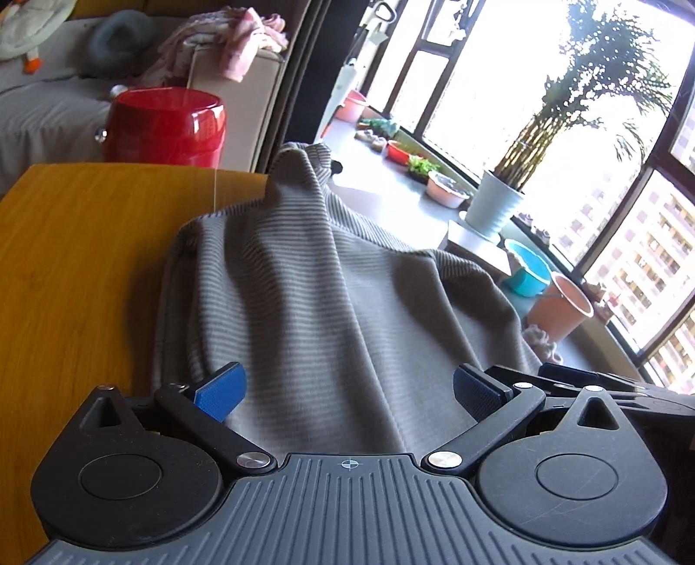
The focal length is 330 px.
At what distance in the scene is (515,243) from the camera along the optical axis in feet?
5.651

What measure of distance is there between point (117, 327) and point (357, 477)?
0.194 m

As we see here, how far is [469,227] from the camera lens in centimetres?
186.7

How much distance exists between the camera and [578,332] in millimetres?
1530

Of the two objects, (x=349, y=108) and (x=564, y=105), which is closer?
(x=564, y=105)

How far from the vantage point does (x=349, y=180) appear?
1.942m

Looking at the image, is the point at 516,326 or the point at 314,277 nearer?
the point at 314,277

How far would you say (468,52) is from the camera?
86.61 inches

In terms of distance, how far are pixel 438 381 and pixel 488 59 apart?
2.931 meters

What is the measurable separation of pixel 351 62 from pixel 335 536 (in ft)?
14.008

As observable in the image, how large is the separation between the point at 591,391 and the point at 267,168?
47.88 inches

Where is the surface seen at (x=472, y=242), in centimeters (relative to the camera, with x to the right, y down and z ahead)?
(52.9, -19.4, 131.0)

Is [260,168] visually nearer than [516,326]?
No

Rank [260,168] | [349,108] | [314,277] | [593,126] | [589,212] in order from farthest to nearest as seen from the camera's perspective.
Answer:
[349,108]
[589,212]
[593,126]
[260,168]
[314,277]

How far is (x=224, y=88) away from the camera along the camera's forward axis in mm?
677

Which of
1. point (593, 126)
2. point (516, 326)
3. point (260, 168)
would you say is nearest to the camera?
point (516, 326)

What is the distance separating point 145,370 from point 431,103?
3208mm

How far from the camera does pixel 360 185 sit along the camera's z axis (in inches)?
76.76

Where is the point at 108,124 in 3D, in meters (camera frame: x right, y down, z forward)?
(-0.437, -0.297, 0.412)

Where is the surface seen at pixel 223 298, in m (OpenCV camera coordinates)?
(-0.075, 0.006, 0.186)

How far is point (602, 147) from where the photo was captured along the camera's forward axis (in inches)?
54.45

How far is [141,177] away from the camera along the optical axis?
302 mm

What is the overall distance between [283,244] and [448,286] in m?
0.179
